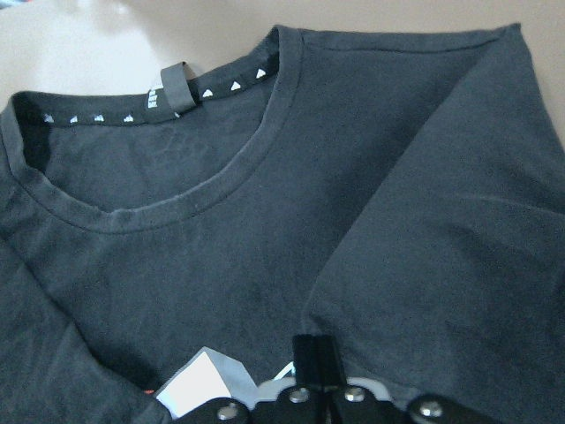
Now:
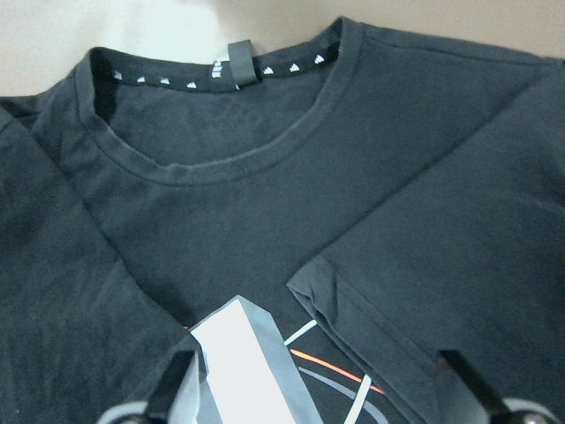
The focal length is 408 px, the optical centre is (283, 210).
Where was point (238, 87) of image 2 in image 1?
[178, 114]
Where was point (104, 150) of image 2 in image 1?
[42, 203]
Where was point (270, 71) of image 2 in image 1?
[209, 93]
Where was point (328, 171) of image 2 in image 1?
[285, 195]
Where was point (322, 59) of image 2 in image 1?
[264, 73]
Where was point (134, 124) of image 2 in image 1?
[71, 170]
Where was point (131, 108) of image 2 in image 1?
[67, 152]
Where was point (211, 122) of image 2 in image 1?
[154, 156]
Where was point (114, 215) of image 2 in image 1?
[59, 274]
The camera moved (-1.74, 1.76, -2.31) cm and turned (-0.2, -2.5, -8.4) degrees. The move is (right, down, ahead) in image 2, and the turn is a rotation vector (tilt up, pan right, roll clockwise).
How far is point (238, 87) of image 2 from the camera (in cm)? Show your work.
Match in image 1: (178, 114)
Lens distortion: small
Without the rotation = (178, 114) rotated by (0.2, 2.5, 8.4) degrees = (212, 101)
Disparity in x = 212 − 238 = -26 px
Pixels from centre = 212 − 283 = -71 px
Depth = (focal length × move right − pixels from centre × move ahead) / disparity = (408 × (-1.74) − (-71) × (-2.31)) / (-26) = (-709.92 − 164.01) / (-26) = -873.93 / (-26) = 33.6 cm
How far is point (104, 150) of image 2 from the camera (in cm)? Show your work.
Match in image 1: (42, 203)
Lens distortion: small
Without the rotation = (42, 203) rotated by (0.2, 2.5, 8.4) degrees = (69, 169)
Disparity in x = 69 − 104 = -35 px
Pixels from centre = 69 − 283 = -214 px
Depth = (focal length × move right − pixels from centre × move ahead) / disparity = (408 × (-1.74) − (-214) × (-2.31)) / (-35) = (-709.92 − 494.34) / (-35) = -1204.26 / (-35) = 34.4 cm
